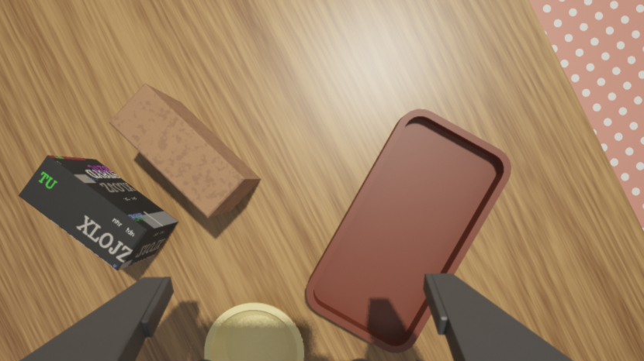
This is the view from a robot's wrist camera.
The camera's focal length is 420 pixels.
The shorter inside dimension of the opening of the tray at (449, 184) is 56 mm.
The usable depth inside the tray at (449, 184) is 9 mm.
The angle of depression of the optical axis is 89°.
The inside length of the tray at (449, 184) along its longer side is 112 mm.
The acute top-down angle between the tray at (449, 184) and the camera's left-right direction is 61°.
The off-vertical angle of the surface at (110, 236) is 90°.
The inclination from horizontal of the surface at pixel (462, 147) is 1°.
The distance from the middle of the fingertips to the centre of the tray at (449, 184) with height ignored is 52 mm.
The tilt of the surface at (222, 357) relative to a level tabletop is 43°.
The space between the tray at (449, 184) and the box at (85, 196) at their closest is 78 mm.
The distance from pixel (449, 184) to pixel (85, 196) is 179 mm.
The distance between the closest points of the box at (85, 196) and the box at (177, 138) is 25 mm.
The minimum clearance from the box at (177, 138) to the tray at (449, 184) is 49 mm.
